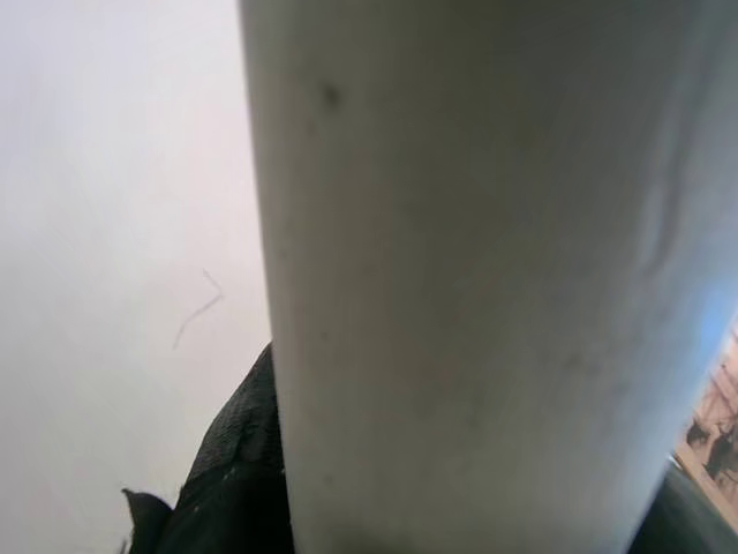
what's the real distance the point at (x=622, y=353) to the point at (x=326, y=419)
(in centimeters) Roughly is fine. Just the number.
4
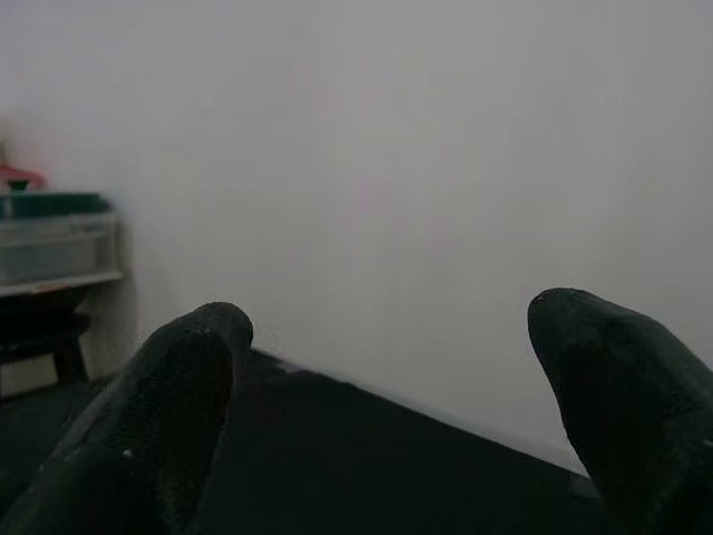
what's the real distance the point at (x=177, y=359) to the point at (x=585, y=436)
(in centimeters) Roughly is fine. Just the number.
7
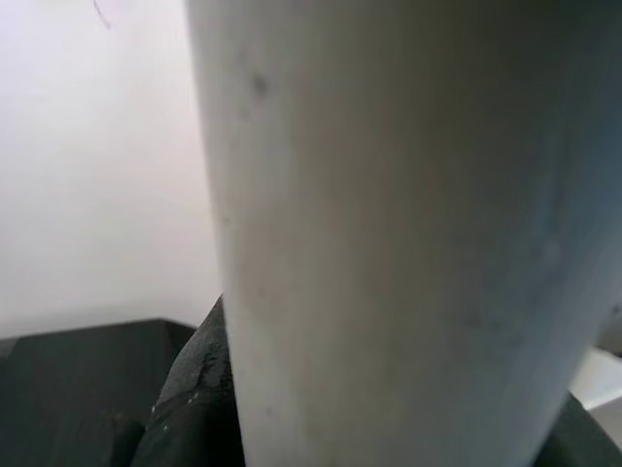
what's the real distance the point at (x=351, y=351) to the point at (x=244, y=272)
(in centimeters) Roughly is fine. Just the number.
2
